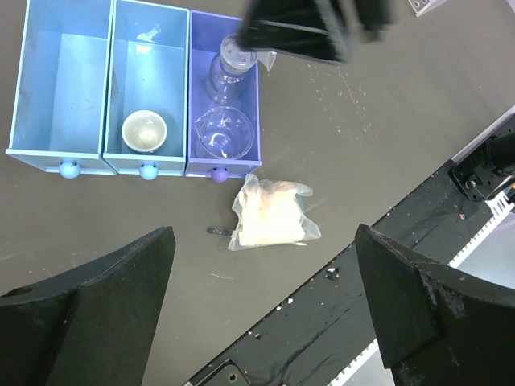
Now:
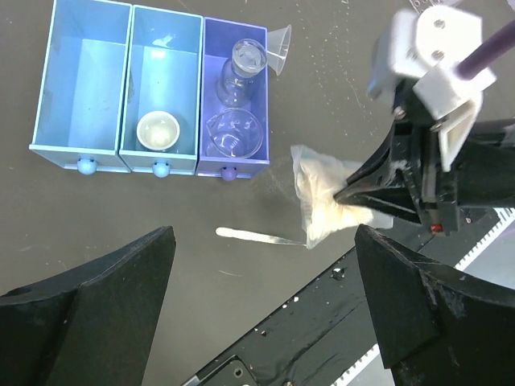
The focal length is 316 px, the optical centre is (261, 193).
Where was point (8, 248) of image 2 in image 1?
out of view
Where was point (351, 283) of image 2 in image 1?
[345, 283]
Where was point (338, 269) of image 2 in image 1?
[332, 269]
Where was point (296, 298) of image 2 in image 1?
[290, 300]
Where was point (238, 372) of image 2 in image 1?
[232, 377]
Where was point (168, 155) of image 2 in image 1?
[155, 158]
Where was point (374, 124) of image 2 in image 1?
[367, 120]
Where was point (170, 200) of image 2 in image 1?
[159, 203]
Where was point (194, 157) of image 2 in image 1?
[182, 159]
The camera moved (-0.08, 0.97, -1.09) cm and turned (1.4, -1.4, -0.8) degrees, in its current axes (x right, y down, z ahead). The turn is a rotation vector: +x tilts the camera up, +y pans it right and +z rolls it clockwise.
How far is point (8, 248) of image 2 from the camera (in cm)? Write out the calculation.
In image 1: out of view, so can't triangulate
Estimated depth ≈ 32.9 cm
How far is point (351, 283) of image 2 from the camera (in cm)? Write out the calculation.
In image 1: (345, 283)
Lens distortion: small
Corrected for the turn = (345, 283) rotated by (-1.4, 1.4, 0.8) degrees = (353, 293)
Disparity in y = 293 − 283 = 10 px
Pixels from centre = 293 − 193 = 100 px
Depth = (focal length × move down − pixels from centre × move ahead) / disparity = (316 × 0.97 − 100 × (-1.09)) / 10 = (306.52 − (-109)) / 10 = 415.52 / 10 = 41.6 cm
